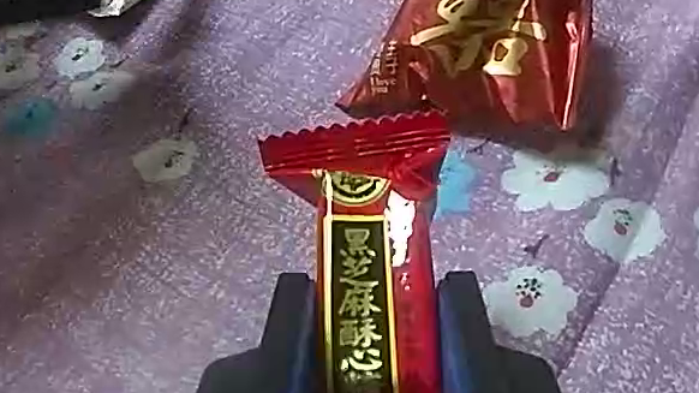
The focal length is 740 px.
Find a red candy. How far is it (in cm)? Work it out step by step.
Location: (500, 54)
Endpoints: (386, 32), (590, 45)
Span in pixels = √((590 − 386)² + (45 − 32)²) = 204 px
True span ≈ 5.3 cm
Depth = focal length × true span / span in pixels = 740 × 5.3 / 204 = 19.2 cm
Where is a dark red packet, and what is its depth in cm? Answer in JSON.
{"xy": [366, 179], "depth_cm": 12.6}
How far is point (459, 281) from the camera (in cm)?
11.4
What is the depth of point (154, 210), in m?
0.189
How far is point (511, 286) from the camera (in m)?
0.160
